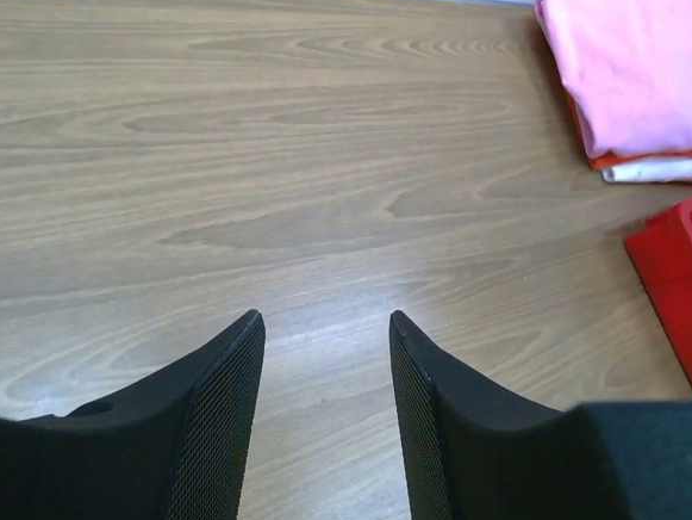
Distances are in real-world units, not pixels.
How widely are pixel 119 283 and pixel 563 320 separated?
39.8cm

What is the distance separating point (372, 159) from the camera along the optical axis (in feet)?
1.388

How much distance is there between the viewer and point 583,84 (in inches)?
20.08

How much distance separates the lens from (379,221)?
407mm

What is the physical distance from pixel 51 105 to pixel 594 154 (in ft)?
1.679

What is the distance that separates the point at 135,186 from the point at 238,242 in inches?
3.28

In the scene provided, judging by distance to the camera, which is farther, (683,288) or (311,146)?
(683,288)

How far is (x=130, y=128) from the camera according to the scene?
1.131 feet

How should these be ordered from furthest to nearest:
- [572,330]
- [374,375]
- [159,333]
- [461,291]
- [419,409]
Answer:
[572,330] → [461,291] → [374,375] → [159,333] → [419,409]

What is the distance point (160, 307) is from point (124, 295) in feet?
0.079

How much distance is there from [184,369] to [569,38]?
0.573 meters

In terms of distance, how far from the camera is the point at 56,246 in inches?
11.91

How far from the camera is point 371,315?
1.239 ft

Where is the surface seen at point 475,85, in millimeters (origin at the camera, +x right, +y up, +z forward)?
(141, 190, 506)

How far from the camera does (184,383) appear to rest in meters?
0.088

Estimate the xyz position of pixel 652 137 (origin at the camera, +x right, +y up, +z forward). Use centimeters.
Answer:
(32.8, 13.1, 49.7)

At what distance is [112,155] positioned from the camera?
1.095 ft

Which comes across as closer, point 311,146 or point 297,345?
point 297,345

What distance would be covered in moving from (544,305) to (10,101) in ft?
1.550

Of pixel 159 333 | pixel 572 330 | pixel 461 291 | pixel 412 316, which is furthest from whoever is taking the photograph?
pixel 572 330

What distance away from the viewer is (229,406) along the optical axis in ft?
0.344

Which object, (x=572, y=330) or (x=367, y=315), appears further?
(x=572, y=330)

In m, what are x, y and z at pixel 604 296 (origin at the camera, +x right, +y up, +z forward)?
(0.274, -0.038, 0.491)
